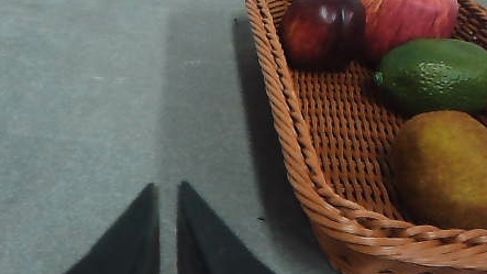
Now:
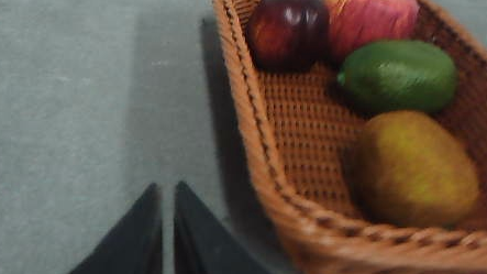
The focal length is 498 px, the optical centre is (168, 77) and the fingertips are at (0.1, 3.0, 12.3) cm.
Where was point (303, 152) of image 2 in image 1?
[341, 151]
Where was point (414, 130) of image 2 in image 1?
[457, 129]
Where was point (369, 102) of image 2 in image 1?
[409, 102]
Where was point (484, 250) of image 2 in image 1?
out of view
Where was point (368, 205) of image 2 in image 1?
[411, 205]
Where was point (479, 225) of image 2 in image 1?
out of view
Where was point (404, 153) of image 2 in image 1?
[446, 153]
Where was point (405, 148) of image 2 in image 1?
[448, 147]
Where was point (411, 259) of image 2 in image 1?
[456, 260]
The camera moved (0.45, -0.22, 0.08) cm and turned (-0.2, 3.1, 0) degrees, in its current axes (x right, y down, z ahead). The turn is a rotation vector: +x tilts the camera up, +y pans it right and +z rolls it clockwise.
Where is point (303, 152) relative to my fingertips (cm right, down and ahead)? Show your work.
Match in image 1: (341, 151)
Lens distortion: small
Without the rotation = (341, 151) rotated by (0.2, -3.1, 0) degrees = (311, 148)
Parallax in x = 311 - 303 = 8 px, too small to triangulate
Depth by eye ≈ 32.4 cm
Right of the camera = (x - centre x) × depth / focal length = (303 - 168) × 32.4 / 498 = 8.8 cm
Down from the camera = (y - centre y) × depth / focal length = (152 - 77) × 32.4 / 498 = 4.9 cm
Offset = (right, down, depth) - fingertips = (8.8, 4.9, 32.4) - (0.1, 3.0, 12.3) = (8.7, 1.9, 20.1) cm
Would the fingertips close on that exact spot? no
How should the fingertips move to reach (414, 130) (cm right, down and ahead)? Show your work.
Match in image 1: (457, 129)
Lens distortion: small
Without the rotation = (457, 129) rotated by (0.2, -3.1, 0) degrees = (422, 126)
Parallax in x = 422 - 414 = 8 px, too small to triangulate
Depth by eye ≈ 27.3 cm
Right of the camera = (x - centre x) × depth / focal length = (414 - 168) × 27.3 / 498 = 13.5 cm
Down from the camera = (y - centre y) × depth / focal length = (130 - 77) × 27.3 / 498 = 2.9 cm
Offset = (right, down, depth) - fingertips = (13.5, 2.9, 27.3) - (0.1, 3.0, 12.3) = (13.4, -0.1, 15.0) cm
Would the fingertips close on that exact spot? no
